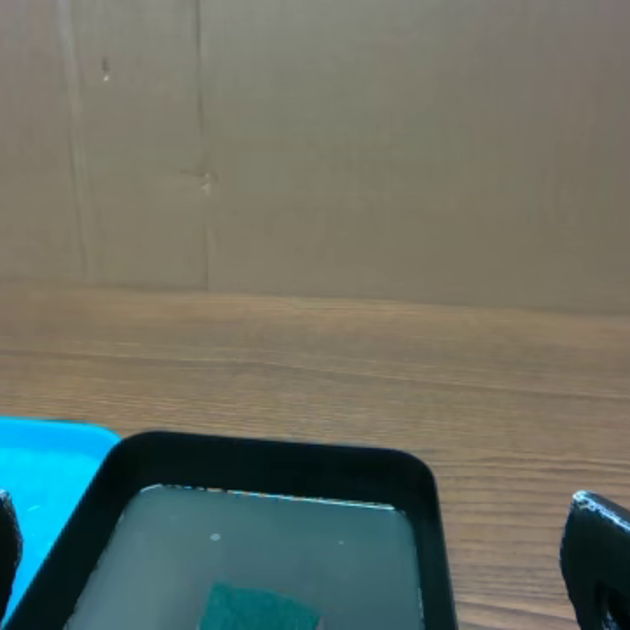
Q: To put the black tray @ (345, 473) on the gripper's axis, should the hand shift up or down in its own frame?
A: down
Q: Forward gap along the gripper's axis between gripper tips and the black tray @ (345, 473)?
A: 19.7cm
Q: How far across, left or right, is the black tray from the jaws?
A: right 3.3cm
